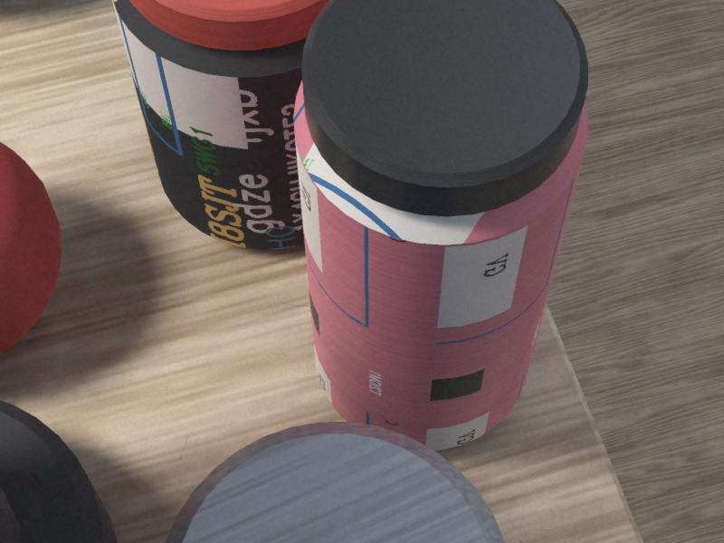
Guess how far the jar at column 435, row 202 is from the lens.
1. 25.9 cm
2. 41.0 cm
Answer: 1.
Which is the more faraway one, the spot at pixel column 547, row 4 or the spot at pixel column 194, row 104?
1. the spot at pixel column 547, row 4
2. the spot at pixel column 194, row 104
Answer: 2.
Camera-to-spot at pixel column 203, row 519 range?
1. 72.2 cm
2. 24.5 cm
3. 124.1 cm
4. 42.0 cm
Answer: 2.
How far is the jar at column 435, row 202 away from the spot at pixel column 552, row 333?
1. 8.5 cm
2. 2.8 cm
3. 4.9 cm
4. 14.8 cm
Answer: 4.
